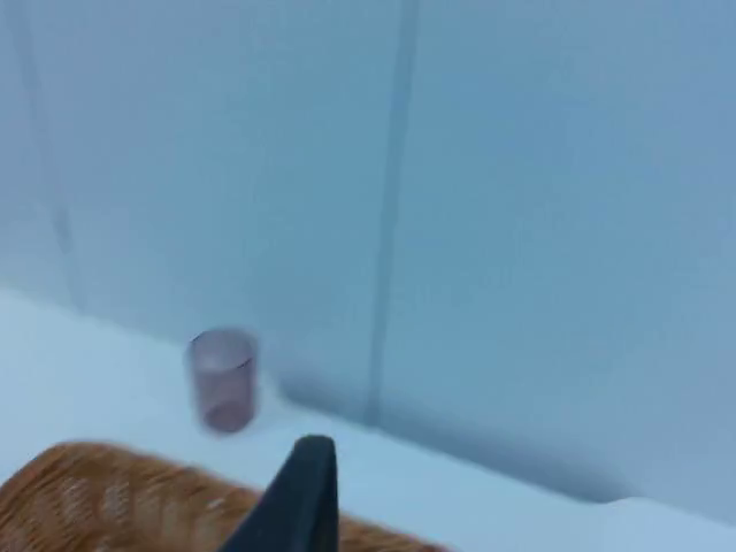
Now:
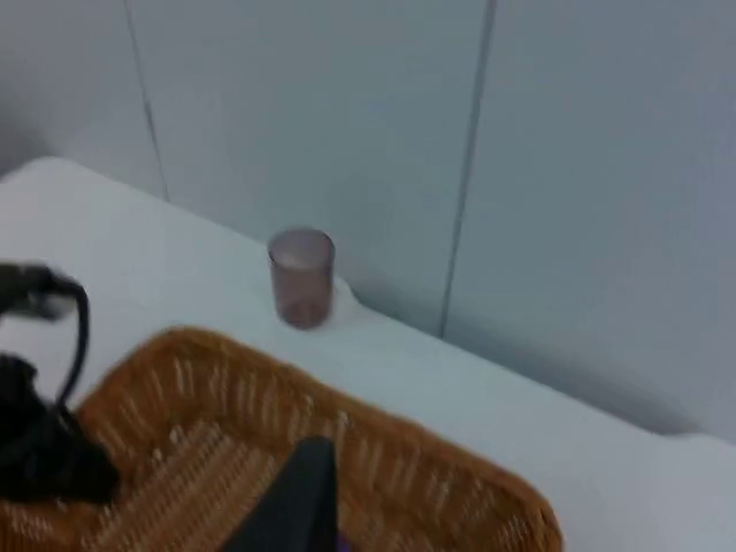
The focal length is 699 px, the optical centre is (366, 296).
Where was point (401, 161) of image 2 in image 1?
[315, 252]
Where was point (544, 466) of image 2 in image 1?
out of view
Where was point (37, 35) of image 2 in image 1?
out of view
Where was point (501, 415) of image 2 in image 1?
[442, 505]
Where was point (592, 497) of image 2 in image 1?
out of view
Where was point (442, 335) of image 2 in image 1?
[374, 424]
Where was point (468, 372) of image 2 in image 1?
[404, 461]
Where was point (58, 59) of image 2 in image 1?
out of view
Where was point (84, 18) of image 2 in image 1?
out of view
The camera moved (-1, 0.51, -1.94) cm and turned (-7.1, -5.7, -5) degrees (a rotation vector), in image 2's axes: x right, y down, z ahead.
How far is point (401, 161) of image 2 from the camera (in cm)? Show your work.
Same point in image 1: (315, 252)
Lens distortion: small
Corrected for the turn = (315, 252) rotated by (7.1, 5.7, 5) degrees = (392, 163)
Parallax in x = 392 − 401 = -9 px, too small to triangulate
Depth by eye ≈ 71.5 cm
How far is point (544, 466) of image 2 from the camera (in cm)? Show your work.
Same point in image 1: out of view, so can't triangulate
Depth by eye ≈ 69.2 cm
